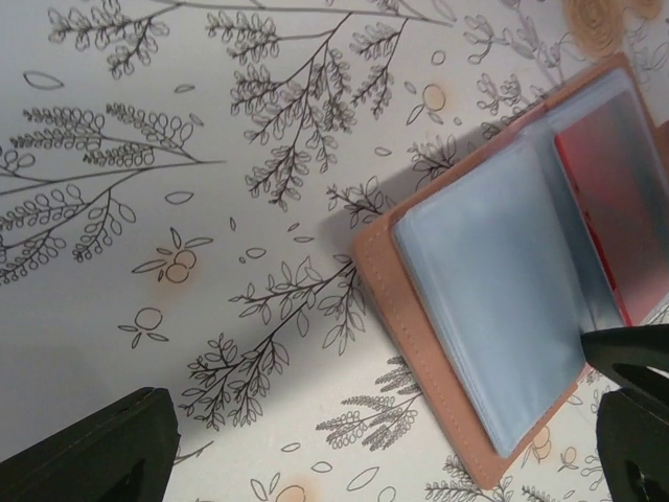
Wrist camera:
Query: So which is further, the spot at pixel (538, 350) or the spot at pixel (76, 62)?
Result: spot at pixel (538, 350)
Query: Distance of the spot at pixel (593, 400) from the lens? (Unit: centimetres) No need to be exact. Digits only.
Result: 18
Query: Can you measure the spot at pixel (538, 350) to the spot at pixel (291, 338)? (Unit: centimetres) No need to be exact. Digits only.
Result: 9
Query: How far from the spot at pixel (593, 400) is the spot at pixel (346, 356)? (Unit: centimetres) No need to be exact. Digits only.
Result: 12
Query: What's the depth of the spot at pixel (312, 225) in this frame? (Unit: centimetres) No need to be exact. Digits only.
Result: 13
